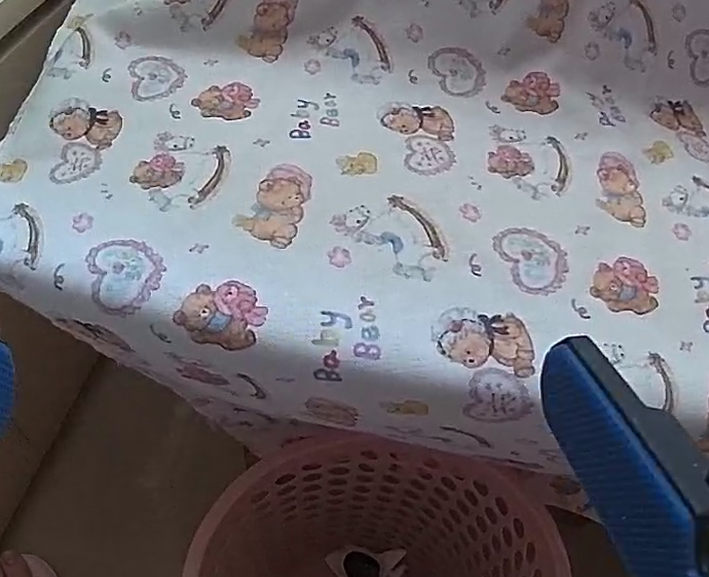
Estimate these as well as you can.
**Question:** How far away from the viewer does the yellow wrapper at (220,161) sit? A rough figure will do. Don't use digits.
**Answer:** Yellow wrapper not found.

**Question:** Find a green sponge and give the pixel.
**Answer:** No green sponge visible.

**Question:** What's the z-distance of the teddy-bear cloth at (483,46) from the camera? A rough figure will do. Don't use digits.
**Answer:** Thirteen inches.

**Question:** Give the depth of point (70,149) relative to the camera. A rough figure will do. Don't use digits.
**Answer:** Eleven inches.

